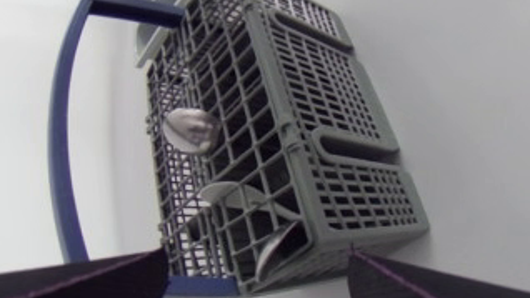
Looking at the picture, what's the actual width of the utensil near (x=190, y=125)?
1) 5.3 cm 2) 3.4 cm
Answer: 2) 3.4 cm
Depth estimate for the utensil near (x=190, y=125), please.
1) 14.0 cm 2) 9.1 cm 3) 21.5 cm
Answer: 3) 21.5 cm
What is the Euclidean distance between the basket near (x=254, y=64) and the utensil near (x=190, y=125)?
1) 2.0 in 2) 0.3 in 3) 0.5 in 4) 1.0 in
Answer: 1) 2.0 in
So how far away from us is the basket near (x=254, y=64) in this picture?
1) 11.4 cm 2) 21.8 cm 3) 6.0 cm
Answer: 2) 21.8 cm
